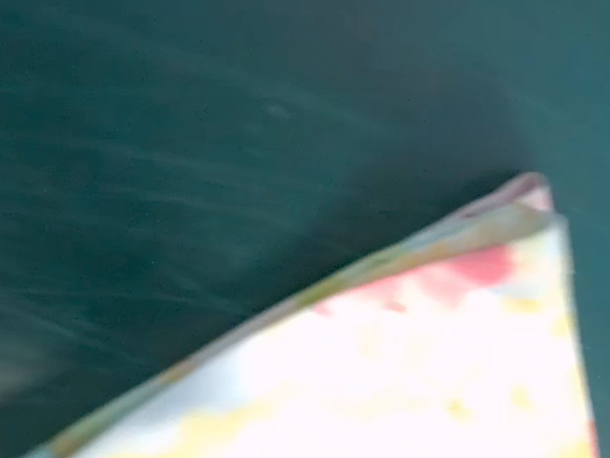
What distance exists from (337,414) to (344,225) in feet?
0.132

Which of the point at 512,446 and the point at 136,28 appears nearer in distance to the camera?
the point at 136,28

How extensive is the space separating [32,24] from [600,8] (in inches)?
4.97

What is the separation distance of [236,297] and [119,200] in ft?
0.096

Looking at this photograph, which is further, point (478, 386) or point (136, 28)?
point (478, 386)

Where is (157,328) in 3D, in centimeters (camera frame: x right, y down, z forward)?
(-2.7, 1.8, 12.3)

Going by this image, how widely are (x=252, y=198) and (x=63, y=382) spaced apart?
47 millimetres

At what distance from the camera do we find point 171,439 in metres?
0.124

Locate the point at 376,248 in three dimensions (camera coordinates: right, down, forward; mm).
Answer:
(17, 4, 133)

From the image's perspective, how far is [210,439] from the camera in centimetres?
12.6

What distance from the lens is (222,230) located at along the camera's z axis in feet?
0.399

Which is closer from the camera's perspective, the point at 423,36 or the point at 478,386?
the point at 423,36

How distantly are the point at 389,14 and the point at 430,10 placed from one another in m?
0.010

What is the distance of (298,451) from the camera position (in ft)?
0.435

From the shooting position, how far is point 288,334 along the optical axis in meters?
0.126

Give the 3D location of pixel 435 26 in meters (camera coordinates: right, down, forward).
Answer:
(0.030, -0.043, 0.124)

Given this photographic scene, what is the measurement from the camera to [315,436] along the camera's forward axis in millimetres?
133

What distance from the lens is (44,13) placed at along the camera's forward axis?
104mm

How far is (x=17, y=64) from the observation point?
0.105 m

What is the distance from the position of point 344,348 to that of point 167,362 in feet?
0.119

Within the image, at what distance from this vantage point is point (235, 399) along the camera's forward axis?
12.6 cm
